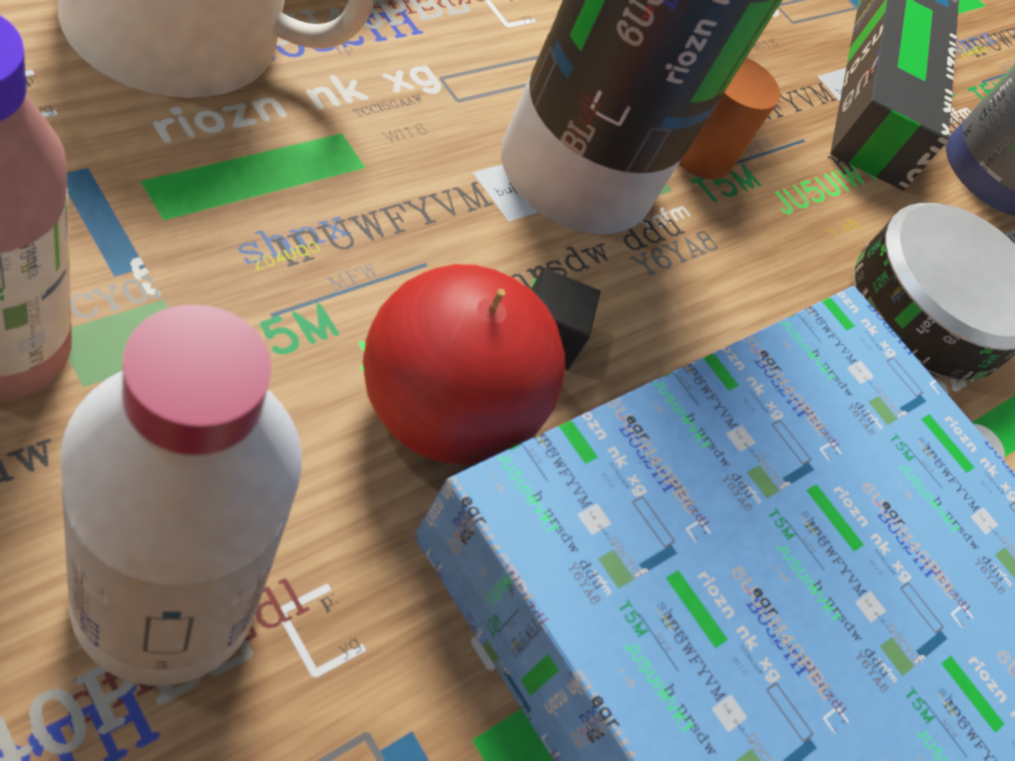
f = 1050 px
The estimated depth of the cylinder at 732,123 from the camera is 485 mm.
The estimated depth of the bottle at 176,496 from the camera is 228 mm.
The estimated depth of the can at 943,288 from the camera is 471 mm.
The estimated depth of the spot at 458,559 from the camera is 340 mm.
